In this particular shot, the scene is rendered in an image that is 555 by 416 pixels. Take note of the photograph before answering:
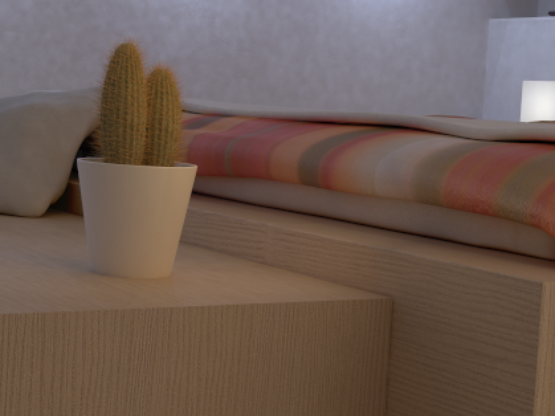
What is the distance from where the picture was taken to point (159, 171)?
4.36ft

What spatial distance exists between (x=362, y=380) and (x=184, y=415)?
0.23 m

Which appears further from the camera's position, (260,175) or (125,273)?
(260,175)

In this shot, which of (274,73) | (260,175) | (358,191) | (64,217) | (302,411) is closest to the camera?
(302,411)

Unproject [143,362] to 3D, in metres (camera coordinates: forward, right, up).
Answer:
(1.17, -0.13, -0.15)

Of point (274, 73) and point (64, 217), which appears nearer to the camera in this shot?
point (64, 217)

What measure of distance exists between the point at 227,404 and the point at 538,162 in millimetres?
450

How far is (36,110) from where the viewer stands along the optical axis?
2.00 meters

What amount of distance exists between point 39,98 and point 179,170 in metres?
0.81

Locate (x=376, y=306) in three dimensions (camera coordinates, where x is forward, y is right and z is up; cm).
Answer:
(135, 11, -11)

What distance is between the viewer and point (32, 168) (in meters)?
1.93

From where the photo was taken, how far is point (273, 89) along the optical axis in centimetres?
472

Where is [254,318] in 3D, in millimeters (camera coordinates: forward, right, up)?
(1249, -24, -116)

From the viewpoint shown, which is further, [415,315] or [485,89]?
[485,89]

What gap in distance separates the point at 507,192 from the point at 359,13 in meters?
3.68

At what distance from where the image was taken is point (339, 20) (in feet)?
16.0

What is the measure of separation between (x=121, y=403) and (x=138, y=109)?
14.1 inches

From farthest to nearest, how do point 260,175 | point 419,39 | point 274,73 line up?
1. point 419,39
2. point 274,73
3. point 260,175

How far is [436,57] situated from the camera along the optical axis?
521 cm

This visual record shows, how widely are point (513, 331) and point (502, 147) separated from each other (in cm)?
30

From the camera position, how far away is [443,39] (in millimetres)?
5223

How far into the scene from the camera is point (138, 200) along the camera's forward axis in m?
1.33

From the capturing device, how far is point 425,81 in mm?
5190
